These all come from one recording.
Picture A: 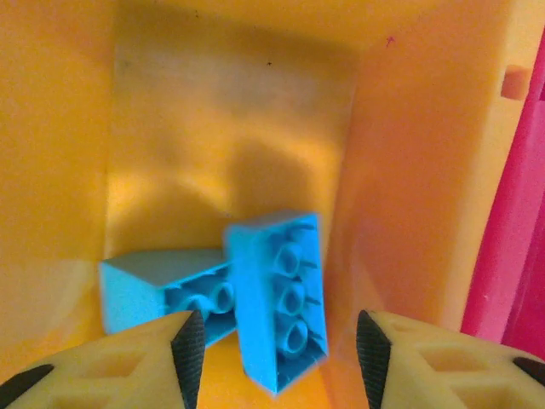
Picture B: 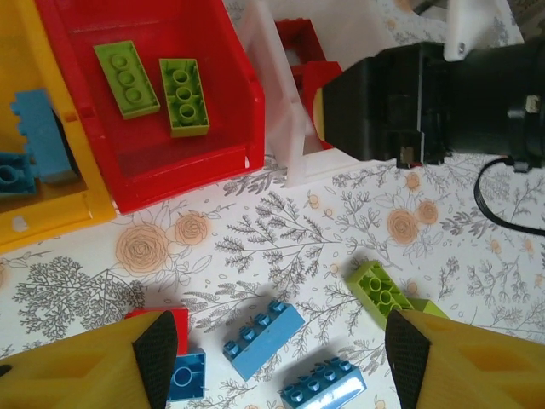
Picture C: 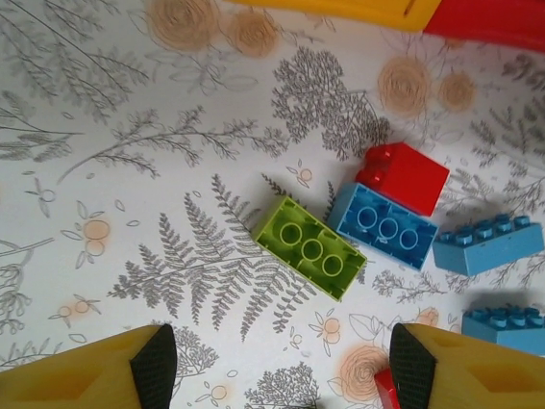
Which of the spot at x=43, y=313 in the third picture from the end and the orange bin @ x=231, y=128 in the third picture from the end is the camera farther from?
orange bin @ x=231, y=128 in the third picture from the end

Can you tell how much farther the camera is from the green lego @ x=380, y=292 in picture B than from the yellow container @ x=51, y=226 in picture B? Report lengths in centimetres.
8.4

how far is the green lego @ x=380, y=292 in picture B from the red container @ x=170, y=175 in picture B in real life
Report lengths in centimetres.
20.9

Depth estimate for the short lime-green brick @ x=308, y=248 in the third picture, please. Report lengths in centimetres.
22.2

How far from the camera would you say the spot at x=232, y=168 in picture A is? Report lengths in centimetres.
14.0

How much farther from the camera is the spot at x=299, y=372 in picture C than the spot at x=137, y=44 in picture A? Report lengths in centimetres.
11.7

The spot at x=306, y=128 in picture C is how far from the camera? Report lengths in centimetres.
23.4

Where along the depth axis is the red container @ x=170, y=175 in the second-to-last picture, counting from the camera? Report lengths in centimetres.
24.3

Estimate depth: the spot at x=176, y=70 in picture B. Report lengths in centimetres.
28.4

